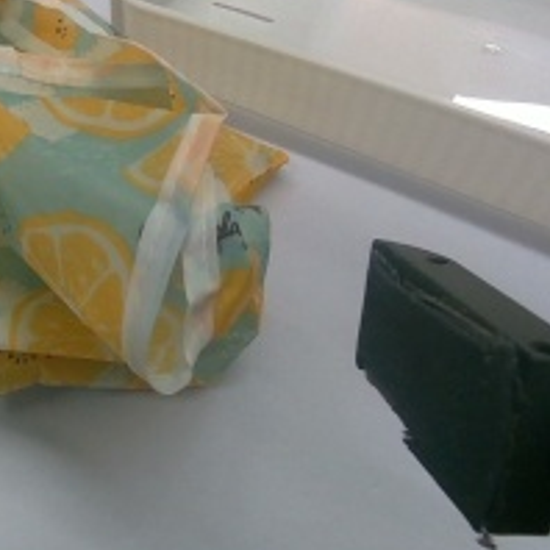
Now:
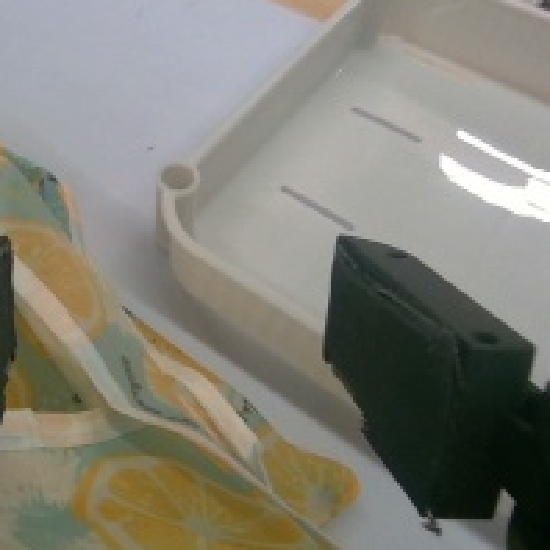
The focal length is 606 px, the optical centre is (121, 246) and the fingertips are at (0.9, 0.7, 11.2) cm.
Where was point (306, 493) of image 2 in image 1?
[245, 154]
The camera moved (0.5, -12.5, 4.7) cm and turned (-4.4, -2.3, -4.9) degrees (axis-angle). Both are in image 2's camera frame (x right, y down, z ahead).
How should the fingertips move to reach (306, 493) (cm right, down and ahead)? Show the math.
Match in image 1: (245, 154)
Lens distortion: small
Without the rotation = (245, 154) rotated by (4.4, 2.3, 4.9) degrees = (282, 117)
Shift in y = 117 − 493 = -376 px
Pixels from centre = 117 − 246 = -129 px
Depth = (focal length × move down − pixels from centre × move ahead) / shift = (606 × (-12.5) − (-129) × 4.7) / (-376) = (-7575 − (-606.3)) / (-376) = -6968.7 / (-376) = 18.5 cm
Right of the camera = (x − centre x) × depth / focal length = (306 − 121) × 18.5 / 606 = 5.6 cm
Down from the camera = (y − centre y) × depth / focal length = (493 − 246) × 18.5 / 606 = 7.5 cm
Offset = (right, down, depth) − fingertips = (5.6, 7.5, 18.5) − (0.9, 0.7, 11.2) = (4.7, 6.8, 7.3) cm
Between the fingers? no
